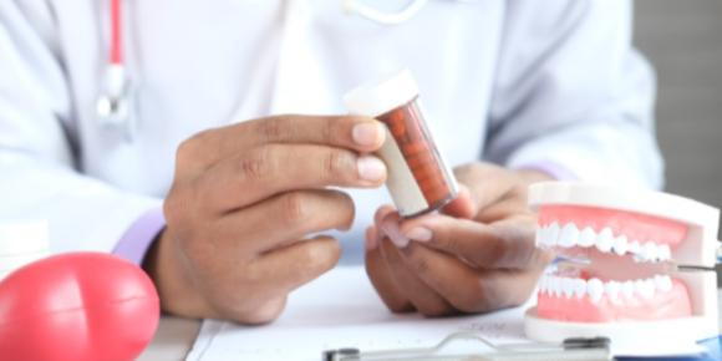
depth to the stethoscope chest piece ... 104.2 cm
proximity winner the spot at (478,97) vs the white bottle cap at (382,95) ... the white bottle cap at (382,95)
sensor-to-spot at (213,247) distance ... 85.1 cm
